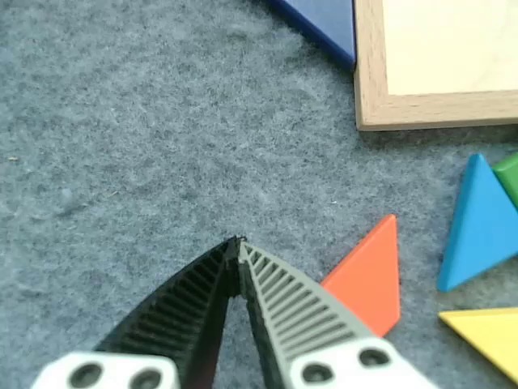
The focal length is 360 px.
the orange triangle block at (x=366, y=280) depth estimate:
12.0 centimeters
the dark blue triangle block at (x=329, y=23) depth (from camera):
12.7 centimeters
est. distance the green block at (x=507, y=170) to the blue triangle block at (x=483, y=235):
2.2 centimeters
